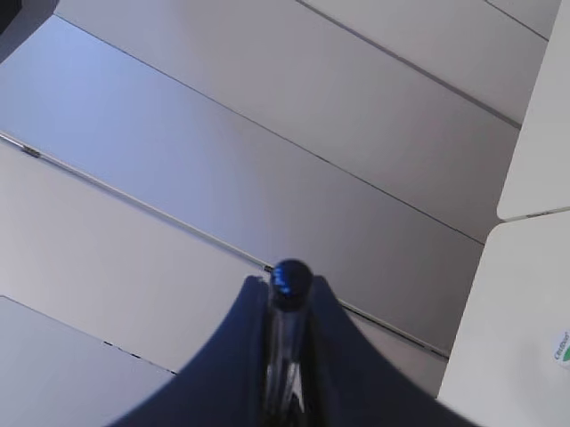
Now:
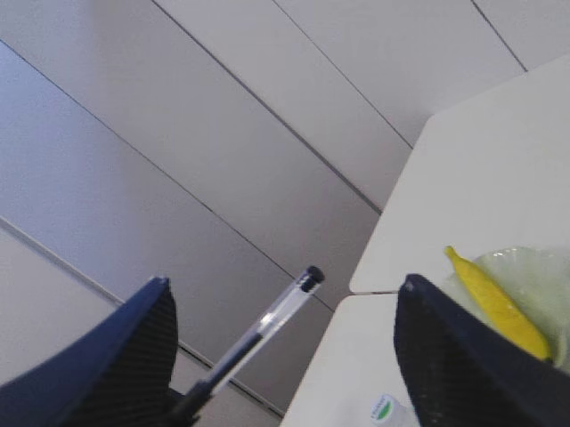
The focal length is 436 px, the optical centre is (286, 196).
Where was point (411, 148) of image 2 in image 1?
[546, 40]
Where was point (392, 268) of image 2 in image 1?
[548, 183]
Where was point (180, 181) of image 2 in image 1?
[292, 140]
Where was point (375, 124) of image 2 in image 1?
[496, 22]
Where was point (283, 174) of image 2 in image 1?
[397, 109]
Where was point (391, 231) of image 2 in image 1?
[540, 141]
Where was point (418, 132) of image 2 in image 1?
[553, 17]
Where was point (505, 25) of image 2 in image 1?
out of view
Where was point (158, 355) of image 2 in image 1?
on the gripper
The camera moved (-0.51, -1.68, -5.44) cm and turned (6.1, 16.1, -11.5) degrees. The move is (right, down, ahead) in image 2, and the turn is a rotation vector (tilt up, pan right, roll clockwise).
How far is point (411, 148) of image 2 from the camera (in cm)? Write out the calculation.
Same point in image 1: (546, 40)
Lens distortion: small
Corrected for the turn = (546, 40) rotated by (-6.1, -16.1, 11.5) degrees = (414, 141)
Shift in y = 141 - 148 = -7 px, too small to triangulate
Estimated depth: about 146.5 cm
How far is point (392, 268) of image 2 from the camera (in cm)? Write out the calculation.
Same point in image 1: (548, 183)
Lens distortion: small
Corrected for the turn = (548, 183) rotated by (-6.1, -16.1, 11.5) degrees = (397, 264)
Shift in x = 397 - 392 = 5 px, too small to triangulate
Estimated depth: about 92.8 cm
